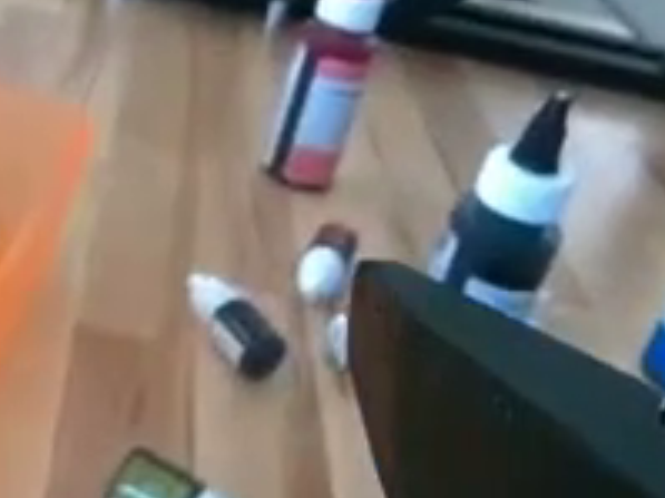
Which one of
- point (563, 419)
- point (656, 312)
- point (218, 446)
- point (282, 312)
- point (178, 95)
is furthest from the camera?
point (178, 95)

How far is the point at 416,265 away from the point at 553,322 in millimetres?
59

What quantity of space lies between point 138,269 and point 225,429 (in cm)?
8.9

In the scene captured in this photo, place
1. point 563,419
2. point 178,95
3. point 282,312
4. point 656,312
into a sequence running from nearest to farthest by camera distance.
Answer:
point 563,419, point 282,312, point 656,312, point 178,95

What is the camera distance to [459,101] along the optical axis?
0.700 m

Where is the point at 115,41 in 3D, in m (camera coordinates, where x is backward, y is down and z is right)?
(-0.620, -0.120, -0.125)

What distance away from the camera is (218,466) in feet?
1.142

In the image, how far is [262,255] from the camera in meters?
0.464

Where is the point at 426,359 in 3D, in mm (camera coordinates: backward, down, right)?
(-97, 9, 7)

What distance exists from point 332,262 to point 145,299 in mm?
79

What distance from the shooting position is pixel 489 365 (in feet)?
0.290

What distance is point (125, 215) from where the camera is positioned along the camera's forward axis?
459mm

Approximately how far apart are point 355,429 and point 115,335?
8.8cm

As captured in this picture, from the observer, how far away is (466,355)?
91mm

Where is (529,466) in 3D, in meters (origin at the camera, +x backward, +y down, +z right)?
(-0.083, 0.015, 0.013)

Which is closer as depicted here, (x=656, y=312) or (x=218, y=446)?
(x=218, y=446)

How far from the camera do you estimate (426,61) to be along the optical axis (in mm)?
748

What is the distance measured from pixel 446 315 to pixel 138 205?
1.251 feet

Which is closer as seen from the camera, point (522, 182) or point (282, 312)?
point (522, 182)

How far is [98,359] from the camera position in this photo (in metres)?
0.372

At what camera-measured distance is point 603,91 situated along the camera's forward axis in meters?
0.796
